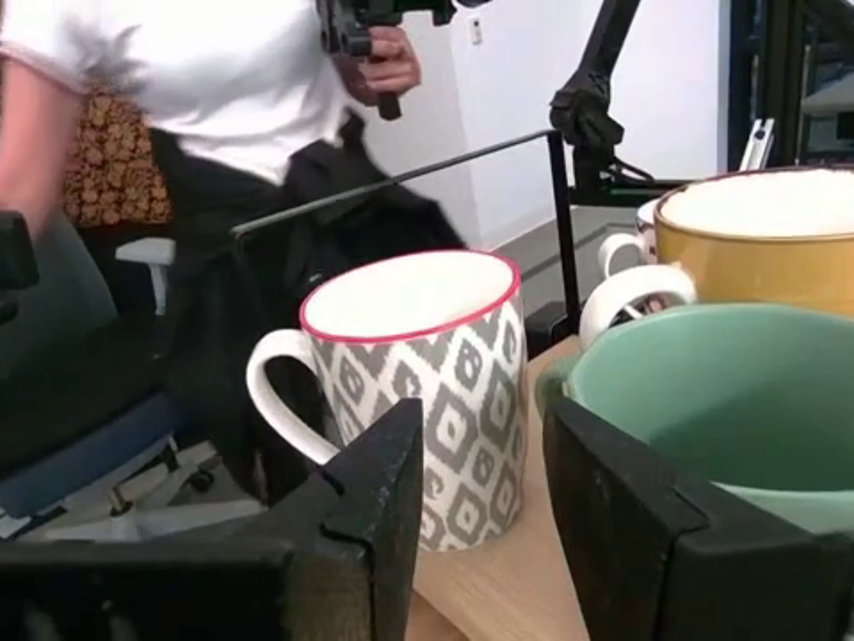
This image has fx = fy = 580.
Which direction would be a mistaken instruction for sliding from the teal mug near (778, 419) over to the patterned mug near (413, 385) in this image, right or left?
right

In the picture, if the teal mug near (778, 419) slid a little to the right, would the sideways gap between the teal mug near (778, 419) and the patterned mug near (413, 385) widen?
yes

